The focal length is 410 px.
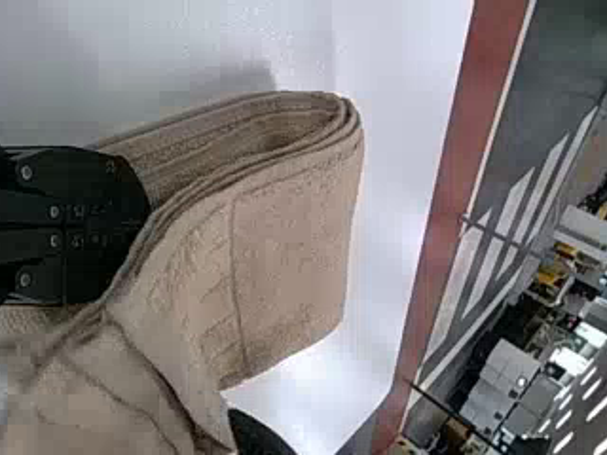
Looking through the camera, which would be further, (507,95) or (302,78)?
(507,95)

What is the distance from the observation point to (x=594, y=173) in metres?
8.029

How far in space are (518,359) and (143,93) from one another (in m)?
8.703

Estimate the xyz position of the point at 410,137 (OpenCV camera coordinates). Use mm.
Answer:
(97, -82, 379)

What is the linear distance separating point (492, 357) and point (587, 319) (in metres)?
3.929

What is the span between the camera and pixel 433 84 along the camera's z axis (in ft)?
1.185

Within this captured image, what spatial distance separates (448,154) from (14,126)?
2.702 m

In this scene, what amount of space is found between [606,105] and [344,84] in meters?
6.806

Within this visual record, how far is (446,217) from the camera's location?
318.3 cm

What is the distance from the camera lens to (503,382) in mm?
7745

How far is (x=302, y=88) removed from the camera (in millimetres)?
254

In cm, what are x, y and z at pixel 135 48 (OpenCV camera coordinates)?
(-7.2, -7.7, 17.2)

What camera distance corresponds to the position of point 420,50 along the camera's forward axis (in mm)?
323

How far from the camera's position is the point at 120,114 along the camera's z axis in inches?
7.11

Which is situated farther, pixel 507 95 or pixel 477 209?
pixel 477 209

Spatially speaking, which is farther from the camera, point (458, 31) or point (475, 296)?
point (475, 296)

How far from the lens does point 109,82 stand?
6.73 inches

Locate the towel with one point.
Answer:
[294, 256]
